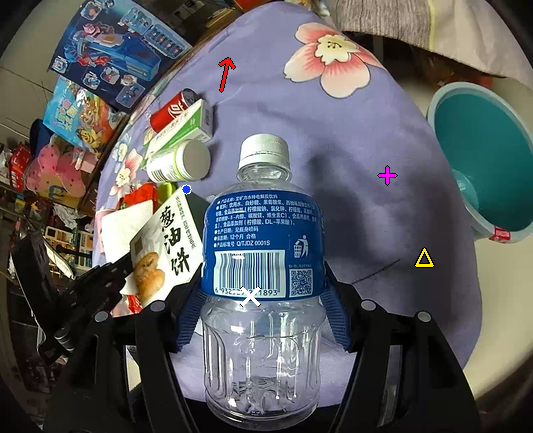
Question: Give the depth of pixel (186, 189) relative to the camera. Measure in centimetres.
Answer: around 17.8 cm

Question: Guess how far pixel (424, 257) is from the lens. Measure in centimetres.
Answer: around 10.9 cm

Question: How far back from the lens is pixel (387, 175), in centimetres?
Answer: around 13.7 cm

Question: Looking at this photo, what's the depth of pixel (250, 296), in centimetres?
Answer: around 7.4 cm

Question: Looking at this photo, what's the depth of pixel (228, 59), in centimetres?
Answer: around 31.8 cm

